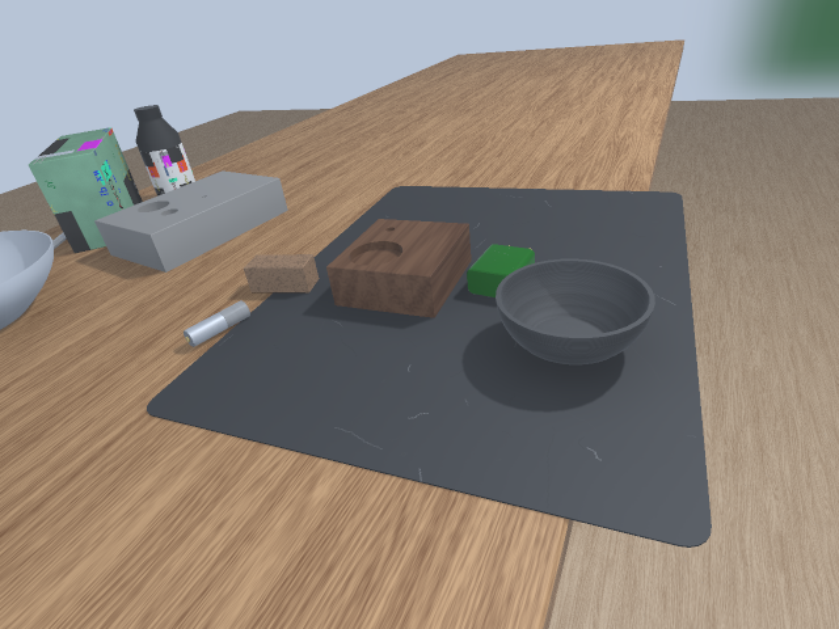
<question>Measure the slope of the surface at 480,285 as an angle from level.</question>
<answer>90°.</answer>
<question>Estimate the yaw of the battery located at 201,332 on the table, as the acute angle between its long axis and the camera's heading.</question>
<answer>45°.</answer>
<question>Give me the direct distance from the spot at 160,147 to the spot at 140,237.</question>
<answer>21.3 cm.</answer>
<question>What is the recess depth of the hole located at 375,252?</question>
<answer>0.7 cm.</answer>
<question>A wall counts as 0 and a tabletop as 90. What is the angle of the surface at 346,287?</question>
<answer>0°.</answer>
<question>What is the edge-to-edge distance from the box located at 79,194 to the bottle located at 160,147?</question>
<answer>2.3 cm.</answer>
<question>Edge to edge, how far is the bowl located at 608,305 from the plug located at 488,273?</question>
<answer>2.0 cm.</answer>
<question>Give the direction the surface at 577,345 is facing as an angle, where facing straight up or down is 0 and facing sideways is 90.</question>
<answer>81°.</answer>
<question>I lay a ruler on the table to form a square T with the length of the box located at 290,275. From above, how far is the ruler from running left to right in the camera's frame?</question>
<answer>75°.</answer>
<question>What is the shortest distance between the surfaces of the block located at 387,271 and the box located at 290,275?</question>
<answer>3.3 cm.</answer>
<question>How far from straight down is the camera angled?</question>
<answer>57°.</answer>
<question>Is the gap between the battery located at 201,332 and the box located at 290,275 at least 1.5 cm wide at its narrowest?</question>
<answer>Yes.</answer>
